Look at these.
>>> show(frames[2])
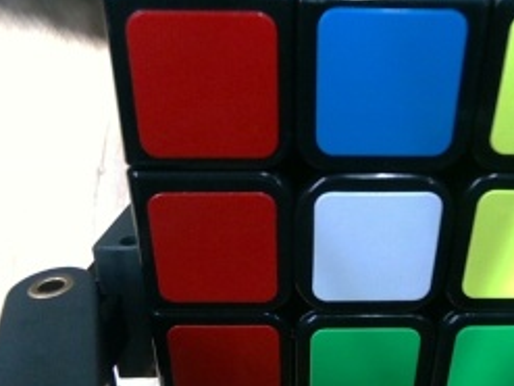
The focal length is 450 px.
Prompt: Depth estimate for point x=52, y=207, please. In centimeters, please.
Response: 20.3cm or so.

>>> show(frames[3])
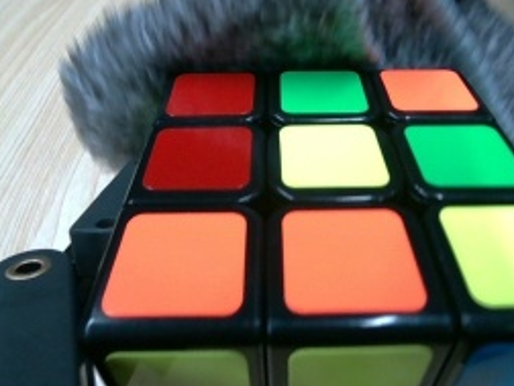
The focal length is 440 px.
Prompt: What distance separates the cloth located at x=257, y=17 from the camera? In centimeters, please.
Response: The depth is 10.1cm.

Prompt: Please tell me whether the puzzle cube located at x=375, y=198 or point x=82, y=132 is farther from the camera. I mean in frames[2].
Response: That would be point x=82, y=132.

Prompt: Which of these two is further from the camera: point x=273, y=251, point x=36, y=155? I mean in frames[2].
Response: Point x=36, y=155, I'd say.

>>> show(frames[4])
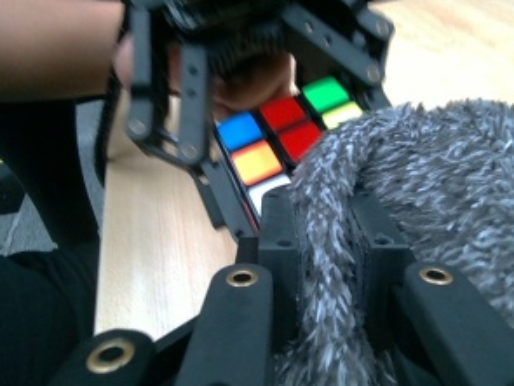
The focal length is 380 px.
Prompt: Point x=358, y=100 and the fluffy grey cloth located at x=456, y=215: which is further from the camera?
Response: It would be point x=358, y=100.

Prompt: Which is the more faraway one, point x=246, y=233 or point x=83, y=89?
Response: It would be point x=83, y=89.

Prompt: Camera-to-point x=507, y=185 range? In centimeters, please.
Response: Roughly 8.7cm from the viewpoint.

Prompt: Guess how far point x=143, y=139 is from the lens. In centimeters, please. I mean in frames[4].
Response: About 14.3cm.

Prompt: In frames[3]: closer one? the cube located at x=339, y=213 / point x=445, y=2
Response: Pretty sure it's the cube located at x=339, y=213.

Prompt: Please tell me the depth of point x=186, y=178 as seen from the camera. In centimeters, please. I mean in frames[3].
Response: Approximately 7.9cm.

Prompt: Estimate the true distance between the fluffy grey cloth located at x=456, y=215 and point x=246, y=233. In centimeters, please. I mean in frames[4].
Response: My estimate is 6.6cm.

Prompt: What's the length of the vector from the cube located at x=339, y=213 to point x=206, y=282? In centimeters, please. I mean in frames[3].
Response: Best guess: 2.4cm.

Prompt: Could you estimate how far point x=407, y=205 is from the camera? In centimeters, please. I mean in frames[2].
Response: Depth: 6.1cm.

